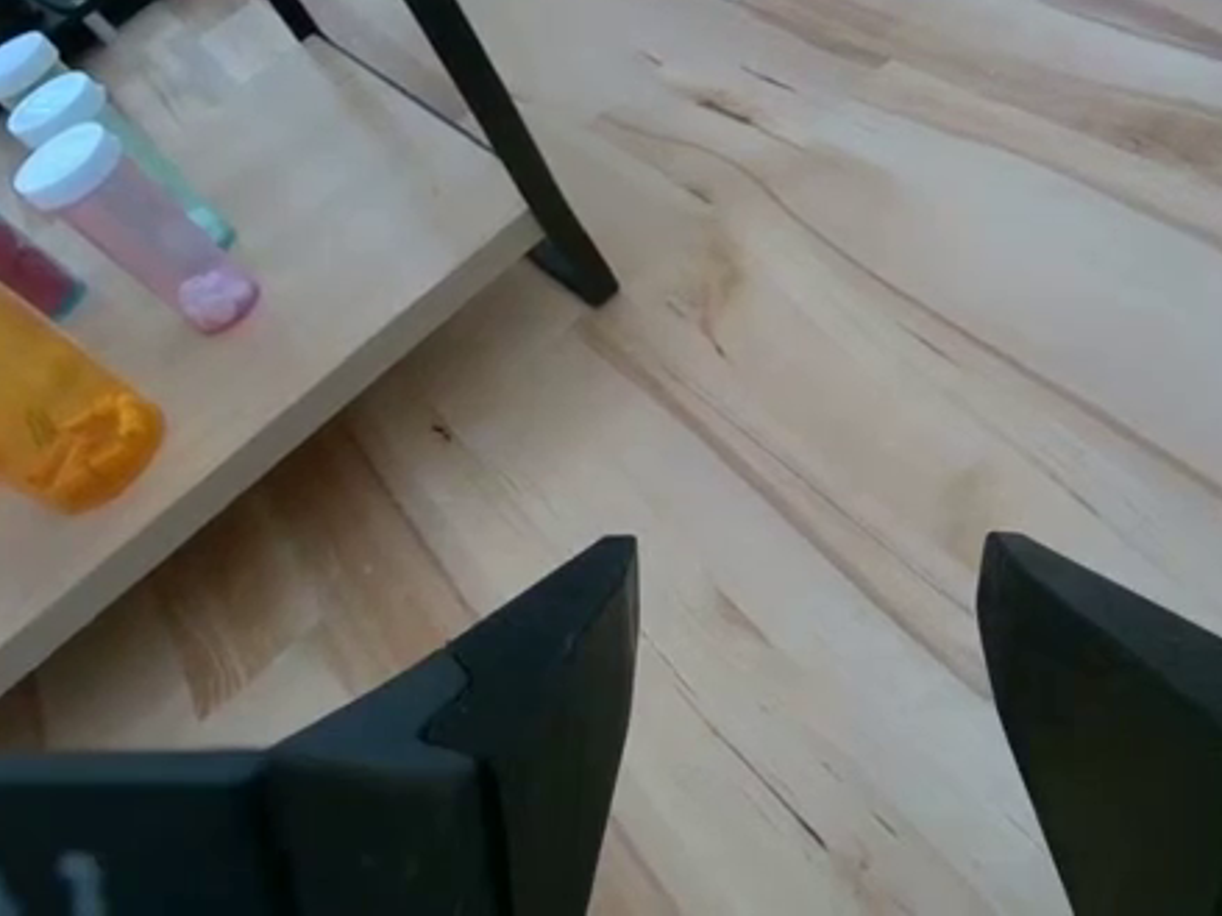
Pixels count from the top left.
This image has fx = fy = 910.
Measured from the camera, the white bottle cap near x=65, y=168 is 23.5 centimetres away.
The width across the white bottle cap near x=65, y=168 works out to 2.6 centimetres.
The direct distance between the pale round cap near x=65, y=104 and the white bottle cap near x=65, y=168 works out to 3.7 centimetres.
